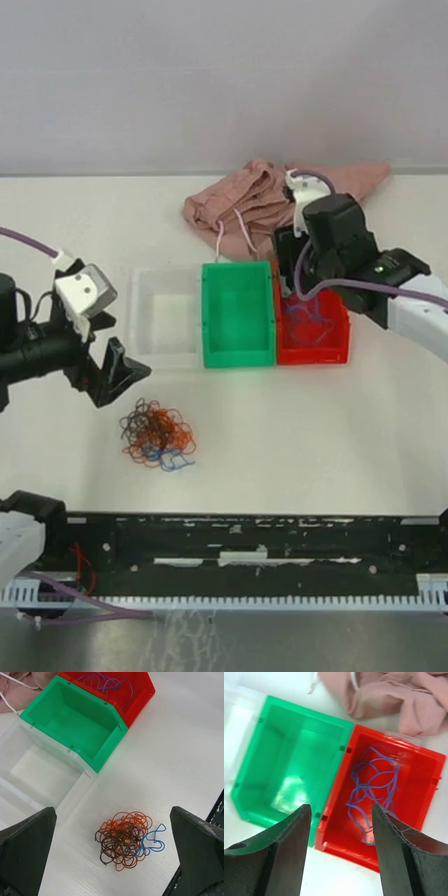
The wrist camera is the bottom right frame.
[INFO] fingertips to the green bin at (285,765) along approach axis: 0.15 meters
[INFO] the green bin at (285,765) sideways distance from gripper: 0.09 meters to the left
[INFO] remaining gripper advance to the red bin at (421,784): 0.09 meters
[INFO] TCP lateral offset to the red bin at (421,784): 0.10 meters to the right
